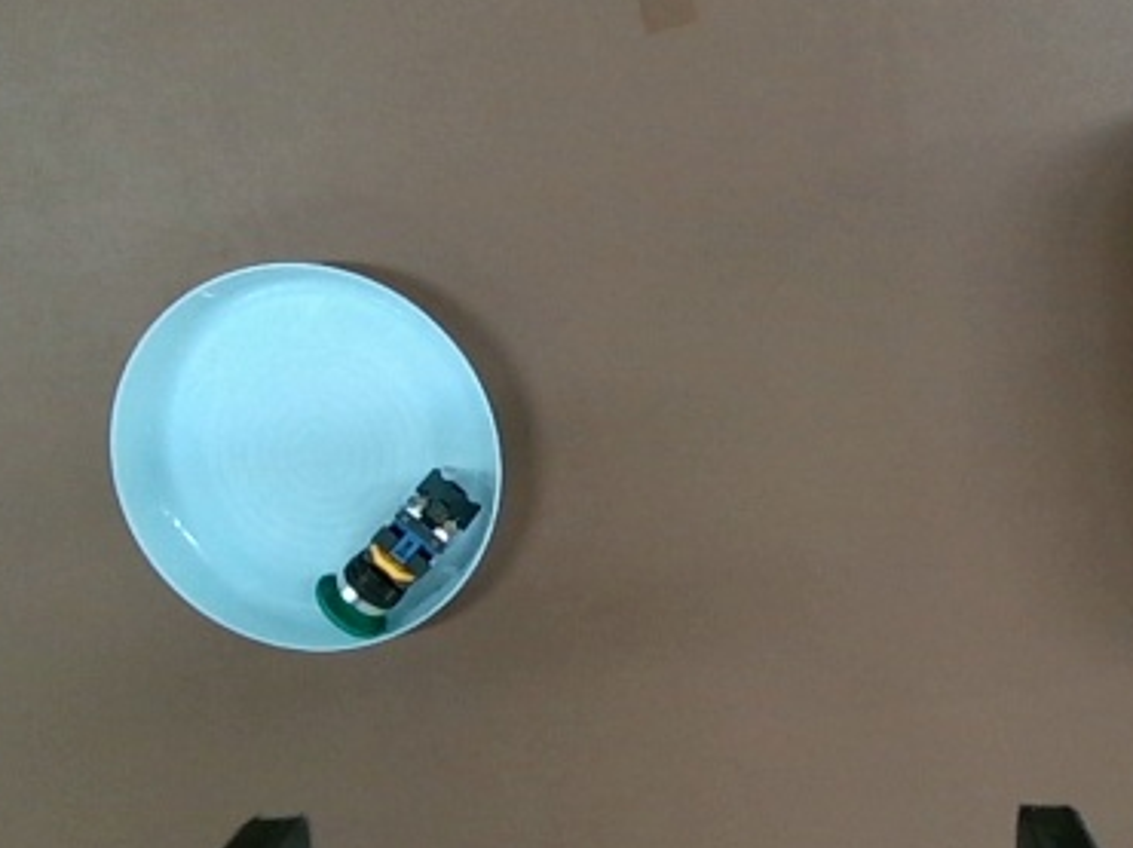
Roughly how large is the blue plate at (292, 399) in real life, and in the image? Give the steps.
Actual span ≈ 18.8 cm
Edges: (163, 314), (448, 600)
Span in pixels = √((448 − 163)² + (600 − 314)²) = 404 px
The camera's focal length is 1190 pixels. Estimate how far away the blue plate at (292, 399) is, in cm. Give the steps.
Distance from the camera = focal length × actual span ÷ span in pixels = 1190 × 18.8 ÷ 404 = 55.4 cm
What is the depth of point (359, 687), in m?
0.591
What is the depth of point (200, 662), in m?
0.593
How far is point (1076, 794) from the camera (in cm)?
58.1
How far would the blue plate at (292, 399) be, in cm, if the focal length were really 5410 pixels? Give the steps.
Distance from the camera = focal length × actual span ÷ span in pixels = 5410 × 18.8 ÷ 404 = 251.8 cm
